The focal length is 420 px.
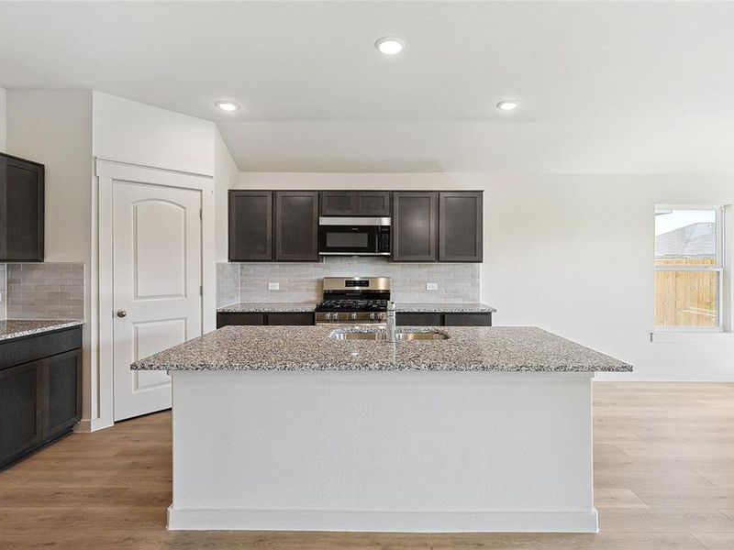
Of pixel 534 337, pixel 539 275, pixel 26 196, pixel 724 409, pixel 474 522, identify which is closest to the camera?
pixel 474 522

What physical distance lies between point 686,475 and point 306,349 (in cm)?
251

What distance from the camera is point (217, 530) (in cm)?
210

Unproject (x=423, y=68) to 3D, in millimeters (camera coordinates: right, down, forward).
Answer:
(390, -1423, 2909)

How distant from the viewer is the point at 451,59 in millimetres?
2778

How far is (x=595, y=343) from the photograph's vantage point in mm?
4888

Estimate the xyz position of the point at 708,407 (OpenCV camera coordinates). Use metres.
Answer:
(3.19, 1.24, 3.89)

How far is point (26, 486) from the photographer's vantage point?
255cm

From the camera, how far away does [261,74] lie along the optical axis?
306 centimetres

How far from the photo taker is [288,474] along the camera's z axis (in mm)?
2104

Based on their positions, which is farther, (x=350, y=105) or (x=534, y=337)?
(x=350, y=105)

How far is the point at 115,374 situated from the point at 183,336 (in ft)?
2.02

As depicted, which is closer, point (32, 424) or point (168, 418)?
point (32, 424)

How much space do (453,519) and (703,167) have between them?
4866 mm

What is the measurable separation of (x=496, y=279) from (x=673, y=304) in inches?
84.8

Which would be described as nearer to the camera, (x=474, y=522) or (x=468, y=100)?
(x=474, y=522)

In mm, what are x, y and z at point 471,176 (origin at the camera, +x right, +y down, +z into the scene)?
(1206, -1140, 4875)

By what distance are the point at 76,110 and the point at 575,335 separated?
5.34 m

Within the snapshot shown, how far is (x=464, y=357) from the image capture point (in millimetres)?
1979

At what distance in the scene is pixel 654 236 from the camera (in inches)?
189

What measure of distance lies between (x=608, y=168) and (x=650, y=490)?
352 centimetres

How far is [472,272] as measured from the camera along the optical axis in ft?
16.0

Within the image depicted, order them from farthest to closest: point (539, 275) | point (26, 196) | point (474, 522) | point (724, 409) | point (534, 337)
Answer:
point (539, 275) > point (724, 409) > point (26, 196) > point (534, 337) > point (474, 522)
